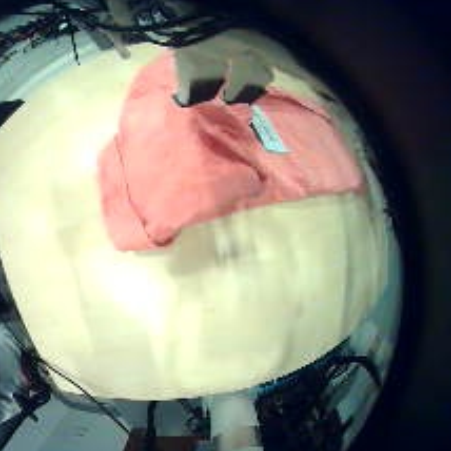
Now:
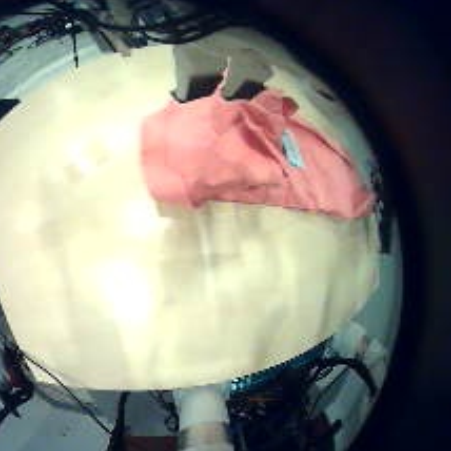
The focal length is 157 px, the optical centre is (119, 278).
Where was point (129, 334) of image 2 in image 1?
[157, 341]
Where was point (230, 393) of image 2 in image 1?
[258, 396]
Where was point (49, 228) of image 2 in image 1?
[65, 231]
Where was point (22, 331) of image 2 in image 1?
[41, 340]
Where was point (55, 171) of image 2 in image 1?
[68, 169]
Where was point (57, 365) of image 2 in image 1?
[79, 373]
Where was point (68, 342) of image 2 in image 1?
[90, 350]
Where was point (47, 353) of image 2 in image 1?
[68, 361]
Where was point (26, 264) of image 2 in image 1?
[42, 270]
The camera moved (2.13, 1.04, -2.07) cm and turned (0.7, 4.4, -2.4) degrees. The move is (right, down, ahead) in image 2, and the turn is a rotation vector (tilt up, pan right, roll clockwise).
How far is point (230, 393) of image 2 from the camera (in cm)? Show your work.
Same point in image 1: (258, 396)
Lens distortion: too large to triangulate
Depth by eye ≈ 27.7 cm
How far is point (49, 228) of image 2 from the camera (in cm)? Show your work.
Same point in image 1: (65, 231)
Lens distortion: too large to triangulate
Depth by eye ≈ 26.1 cm
